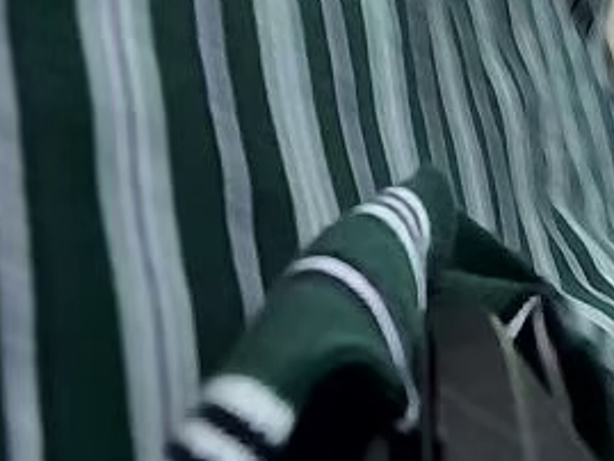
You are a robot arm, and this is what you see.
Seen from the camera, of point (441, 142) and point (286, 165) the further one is point (441, 142).
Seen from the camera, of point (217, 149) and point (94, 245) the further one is point (217, 149).
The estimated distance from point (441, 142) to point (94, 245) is 135 millimeters.
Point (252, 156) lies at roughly 165 millimeters from the camera.
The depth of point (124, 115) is 146 millimeters.
